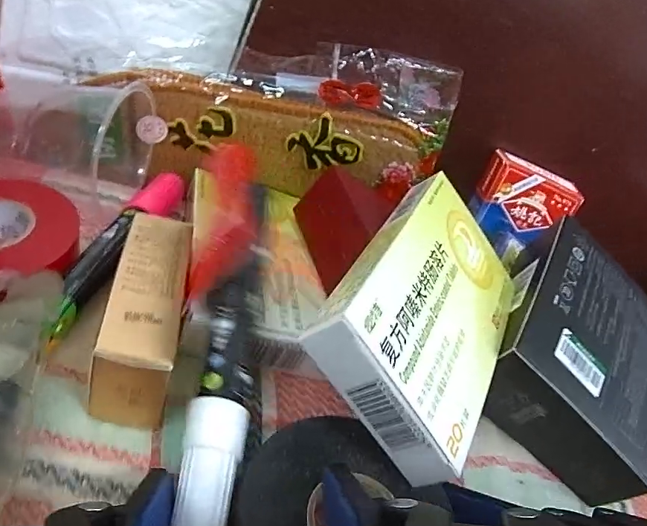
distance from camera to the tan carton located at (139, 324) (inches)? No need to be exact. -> about 6 in
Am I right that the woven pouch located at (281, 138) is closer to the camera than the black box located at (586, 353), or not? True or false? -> false
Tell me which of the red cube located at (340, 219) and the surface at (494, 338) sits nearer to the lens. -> the surface at (494, 338)
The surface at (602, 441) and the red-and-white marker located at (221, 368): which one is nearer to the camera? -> the red-and-white marker located at (221, 368)
